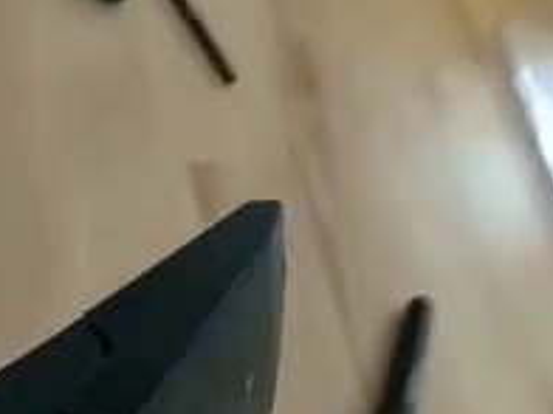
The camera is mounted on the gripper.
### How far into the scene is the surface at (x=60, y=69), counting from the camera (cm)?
31.6

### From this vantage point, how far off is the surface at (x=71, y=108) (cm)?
31.0

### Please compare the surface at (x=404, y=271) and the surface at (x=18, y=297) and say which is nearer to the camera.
surface at (x=18, y=297)

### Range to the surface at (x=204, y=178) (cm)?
32.0

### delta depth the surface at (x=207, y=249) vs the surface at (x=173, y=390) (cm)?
2.5

